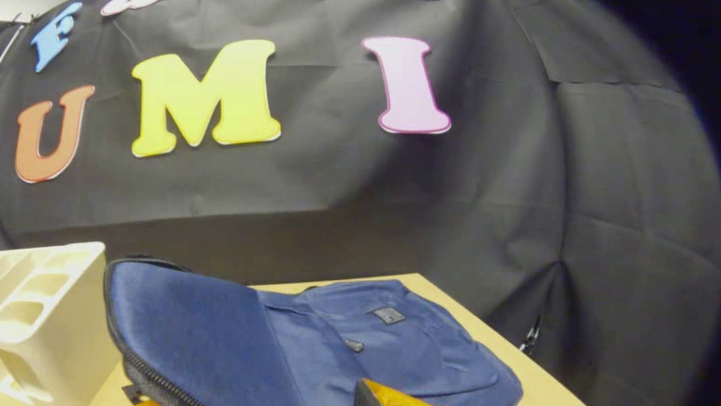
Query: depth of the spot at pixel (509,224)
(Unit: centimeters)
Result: 68.7 cm
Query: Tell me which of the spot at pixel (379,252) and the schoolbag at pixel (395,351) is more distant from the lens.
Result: The spot at pixel (379,252)
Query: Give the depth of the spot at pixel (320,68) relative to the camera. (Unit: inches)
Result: 24.4 in
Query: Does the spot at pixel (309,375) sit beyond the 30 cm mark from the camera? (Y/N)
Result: N
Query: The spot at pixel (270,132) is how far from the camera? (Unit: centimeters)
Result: 59.8 cm
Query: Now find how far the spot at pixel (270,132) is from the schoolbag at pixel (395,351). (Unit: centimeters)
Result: 53.1 cm
